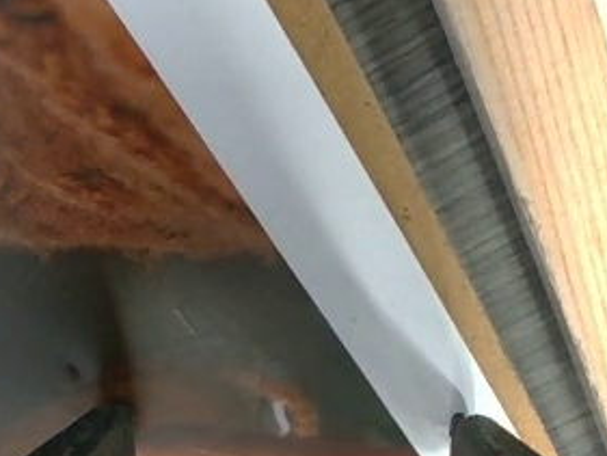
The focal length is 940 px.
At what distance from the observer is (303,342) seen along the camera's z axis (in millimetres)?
141

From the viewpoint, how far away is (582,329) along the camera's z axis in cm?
14.4

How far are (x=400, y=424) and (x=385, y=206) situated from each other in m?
0.041

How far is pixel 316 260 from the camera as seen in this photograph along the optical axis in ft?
0.439

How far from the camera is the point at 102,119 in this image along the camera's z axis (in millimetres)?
121

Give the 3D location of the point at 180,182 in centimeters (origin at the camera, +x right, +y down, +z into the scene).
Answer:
(-1.6, -0.6, 12.6)

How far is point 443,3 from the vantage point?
0.390 feet

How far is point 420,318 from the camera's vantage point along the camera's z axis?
14.0cm

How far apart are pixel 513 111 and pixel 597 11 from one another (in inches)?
0.63

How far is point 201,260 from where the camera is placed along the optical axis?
0.435 feet

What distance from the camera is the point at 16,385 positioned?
0.142m

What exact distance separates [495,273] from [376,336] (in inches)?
0.81

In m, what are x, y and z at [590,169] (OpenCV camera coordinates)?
(0.040, -0.008, 0.131)

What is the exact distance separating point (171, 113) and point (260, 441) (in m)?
0.059

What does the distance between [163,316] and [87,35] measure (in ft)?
0.141

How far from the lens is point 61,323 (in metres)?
0.137

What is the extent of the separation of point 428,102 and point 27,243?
0.058 m

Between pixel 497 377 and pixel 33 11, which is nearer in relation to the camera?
pixel 33 11

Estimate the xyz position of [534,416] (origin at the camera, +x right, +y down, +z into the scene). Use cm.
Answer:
(3.9, 3.2, 15.6)
